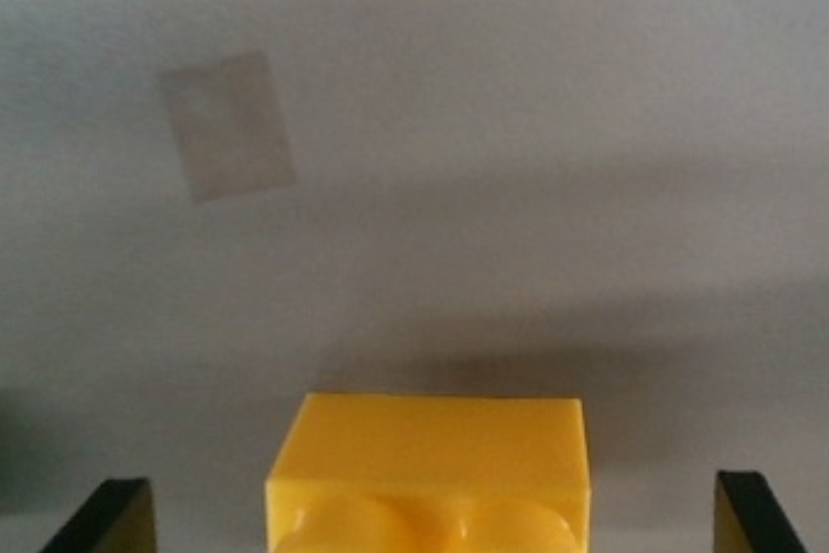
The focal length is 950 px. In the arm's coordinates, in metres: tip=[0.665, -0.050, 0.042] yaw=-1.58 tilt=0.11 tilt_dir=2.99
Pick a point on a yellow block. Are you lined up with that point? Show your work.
Yellow block: at (419, 510)
Where the gripper would land: (457, 364)
Gap right in the image ~ -0.006 m
Gap up in the image ~ -0.013 m
Image right, in the arm's axes = (cos(yaw), sin(yaw)) = (cos(-1.58), sin(-1.58)) = (-0.009, -1.000)
Image up, in the arm's axes = (-sin(yaw), cos(yaw)) = (1.000, -0.009)
Move = gap right * image right + gap up * image up = -0.006 * (-0.009, -1.000) + (-0.013) * (1.000, -0.009) = (-0.013, 0.006) m
Target = tip + move = (0.665, -0.050) + (-0.013, 0.006) = (0.652, -0.044) m
Length of the move = sqrt((-0.013)**2 + 0.006**2) = 0.014 m
Lined up (within 0.02 m)? 0.014 < 0.02, so yes
